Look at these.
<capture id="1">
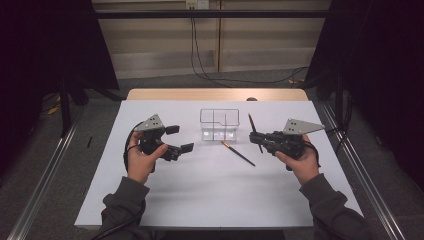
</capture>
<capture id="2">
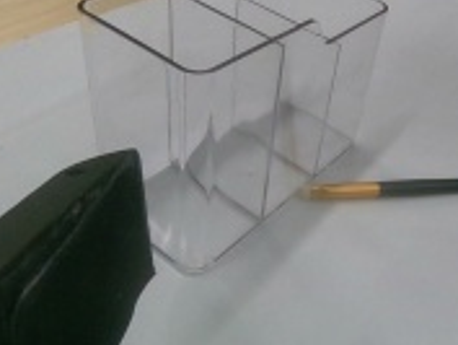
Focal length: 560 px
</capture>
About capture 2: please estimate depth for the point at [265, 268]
The camera is 24.6 centimetres from the point at [265, 268].
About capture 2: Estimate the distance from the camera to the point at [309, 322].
I'd estimate 22.6 centimetres.
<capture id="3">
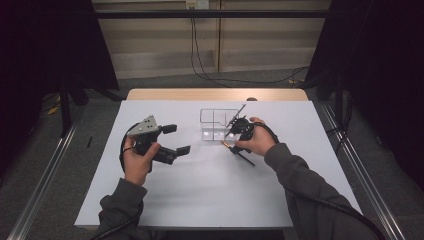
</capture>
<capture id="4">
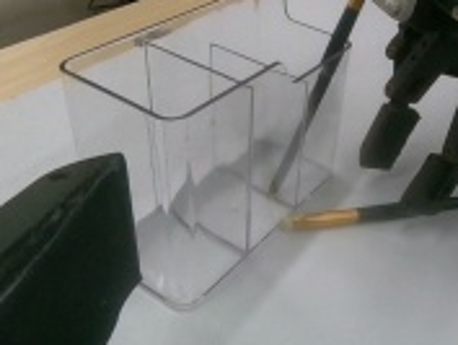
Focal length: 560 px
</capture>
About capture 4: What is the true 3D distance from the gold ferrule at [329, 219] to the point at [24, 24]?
They're about 160.1 centimetres apart.
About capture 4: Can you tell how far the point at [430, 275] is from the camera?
The camera is 26.5 centimetres from the point at [430, 275].
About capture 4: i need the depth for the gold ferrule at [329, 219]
29.1 centimetres, roughly.
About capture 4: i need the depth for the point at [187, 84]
Roughly 25.4 centimetres.
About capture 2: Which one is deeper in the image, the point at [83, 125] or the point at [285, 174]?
Looks like the point at [83, 125].
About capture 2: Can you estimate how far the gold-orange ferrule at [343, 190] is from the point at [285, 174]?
The distance is about 3.5 centimetres.
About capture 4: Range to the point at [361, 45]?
Maybe 46.0 centimetres.
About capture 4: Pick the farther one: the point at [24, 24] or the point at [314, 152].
The point at [24, 24] is deeper.
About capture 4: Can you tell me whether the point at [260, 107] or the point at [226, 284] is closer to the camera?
the point at [260, 107]
